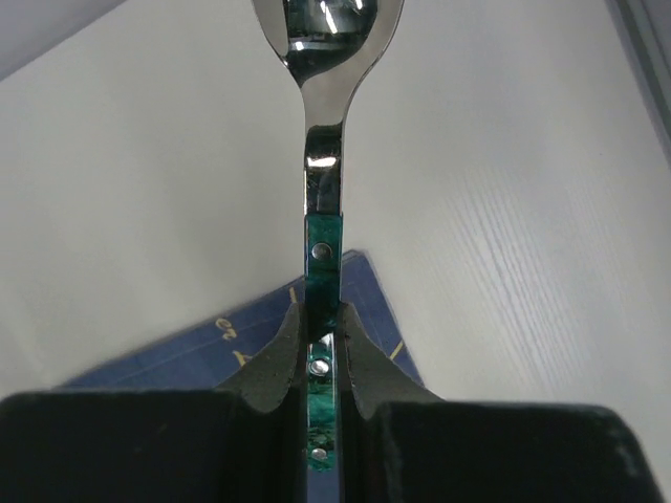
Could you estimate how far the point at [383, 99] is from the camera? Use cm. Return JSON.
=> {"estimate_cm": 36.0}
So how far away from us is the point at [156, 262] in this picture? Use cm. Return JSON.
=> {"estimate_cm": 41.2}
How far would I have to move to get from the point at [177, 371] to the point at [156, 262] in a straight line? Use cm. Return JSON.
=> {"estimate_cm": 11.4}
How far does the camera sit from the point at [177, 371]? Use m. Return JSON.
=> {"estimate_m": 0.420}
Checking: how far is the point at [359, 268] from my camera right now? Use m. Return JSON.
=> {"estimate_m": 0.378}
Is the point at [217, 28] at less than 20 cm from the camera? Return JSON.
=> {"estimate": false}
